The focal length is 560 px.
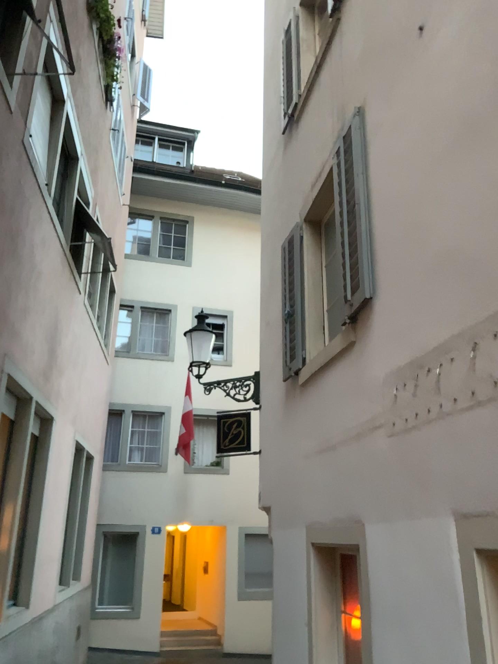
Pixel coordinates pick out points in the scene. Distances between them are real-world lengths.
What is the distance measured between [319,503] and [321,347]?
4.26 feet

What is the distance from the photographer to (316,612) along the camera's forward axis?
4.41m

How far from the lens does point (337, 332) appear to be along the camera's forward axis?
430cm

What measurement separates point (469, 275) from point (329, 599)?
3.09 meters

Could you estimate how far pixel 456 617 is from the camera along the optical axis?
246cm

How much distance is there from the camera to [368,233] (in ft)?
12.3

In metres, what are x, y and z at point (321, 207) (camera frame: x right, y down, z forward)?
(0.66, -1.05, 4.97)

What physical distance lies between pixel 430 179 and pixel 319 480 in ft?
8.19

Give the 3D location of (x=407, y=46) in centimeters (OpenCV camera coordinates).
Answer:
(99, -173, 346)

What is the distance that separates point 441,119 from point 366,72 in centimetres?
143

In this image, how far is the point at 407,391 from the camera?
3057 mm

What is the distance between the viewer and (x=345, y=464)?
389 cm

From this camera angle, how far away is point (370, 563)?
3312 millimetres

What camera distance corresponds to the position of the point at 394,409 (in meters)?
3.19

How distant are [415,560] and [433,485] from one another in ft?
1.39

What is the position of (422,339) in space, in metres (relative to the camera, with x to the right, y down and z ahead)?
(0.93, 0.08, 2.96)

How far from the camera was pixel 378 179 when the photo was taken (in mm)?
3703
